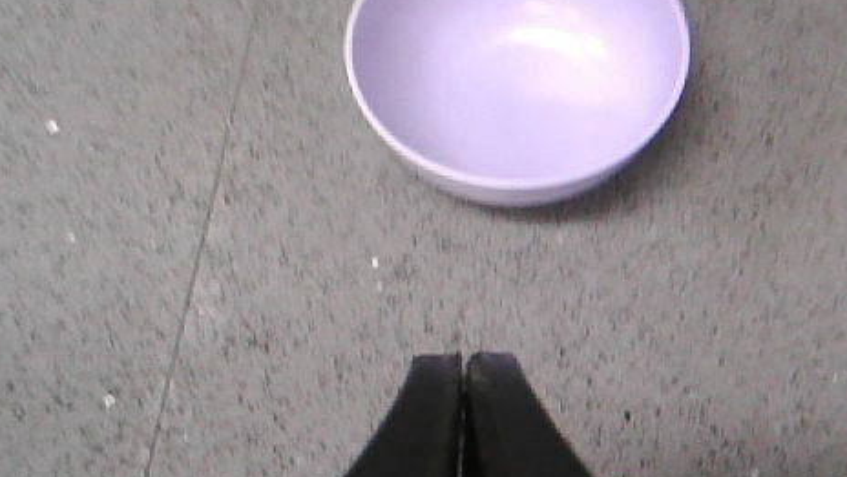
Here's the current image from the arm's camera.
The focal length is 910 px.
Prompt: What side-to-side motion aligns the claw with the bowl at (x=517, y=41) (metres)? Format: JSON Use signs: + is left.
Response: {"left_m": -0.025}

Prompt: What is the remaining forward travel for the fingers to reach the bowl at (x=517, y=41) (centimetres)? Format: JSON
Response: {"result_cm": 30.0}

